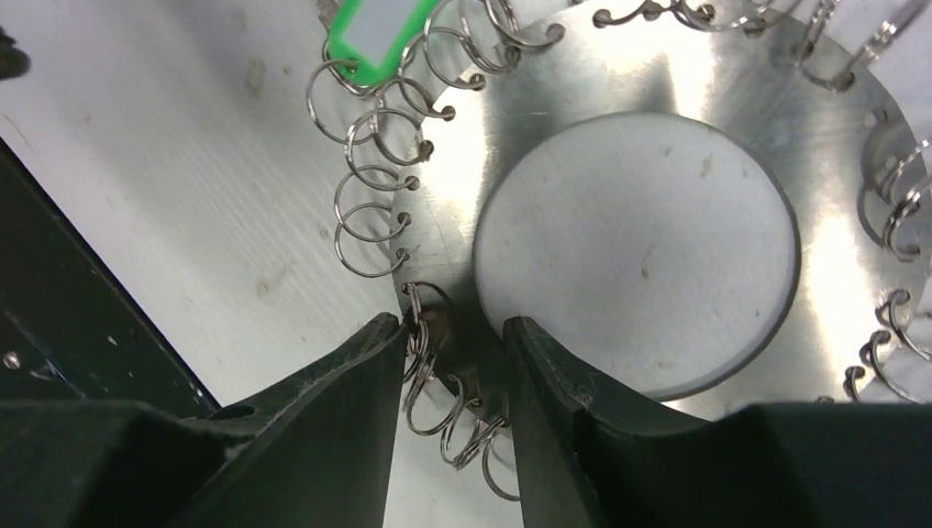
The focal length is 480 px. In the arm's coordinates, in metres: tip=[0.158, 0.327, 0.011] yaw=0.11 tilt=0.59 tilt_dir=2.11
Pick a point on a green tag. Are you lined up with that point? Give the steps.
Green tag: at (377, 24)
Spot straight below the gripper: (457, 315)
Error right in the image: about -0.021 m
Error up in the image: about 0.085 m
Image right, in the arm's axes = (cos(yaw), sin(yaw)) = (cos(0.11), sin(0.11)) = (0.994, 0.110)
Image up, in the arm's axes = (-sin(yaw), cos(yaw)) = (-0.110, 0.994)
Move = error right * image right + error up * image up = -0.021 * (0.994, 0.110) + 0.085 * (-0.110, 0.994) = (-0.030, 0.082) m
Goal = tip + move = (0.158, 0.327) + (-0.030, 0.082) = (0.128, 0.409) m
Distance to move = sqrt((-0.030)^2 + 0.082^2) = 0.087 m
Lined up (within 0.02 m)? 0.087 >= 0.02, so no
